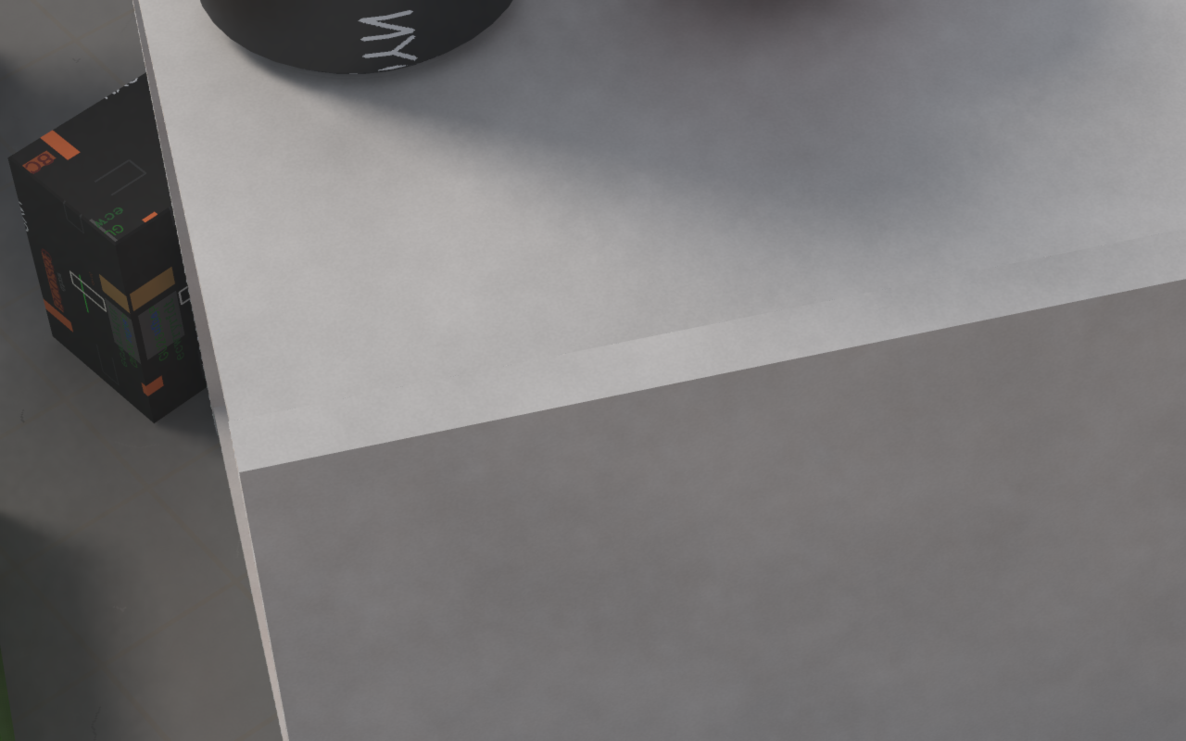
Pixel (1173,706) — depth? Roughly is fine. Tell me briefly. Approximately 31 inches.
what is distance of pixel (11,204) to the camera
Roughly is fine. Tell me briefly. The camera is 43 inches from pixel (11,204).
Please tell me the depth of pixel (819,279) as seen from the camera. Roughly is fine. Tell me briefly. 26 inches, roughly.
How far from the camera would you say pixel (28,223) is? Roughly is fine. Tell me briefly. Pixel (28,223) sits about 39 inches away.
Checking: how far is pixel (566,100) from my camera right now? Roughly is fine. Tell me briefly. Somewhere near 28 inches.
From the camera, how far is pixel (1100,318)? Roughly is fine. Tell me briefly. I'd estimate 26 inches.
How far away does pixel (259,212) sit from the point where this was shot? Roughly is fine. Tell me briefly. Close to 27 inches.
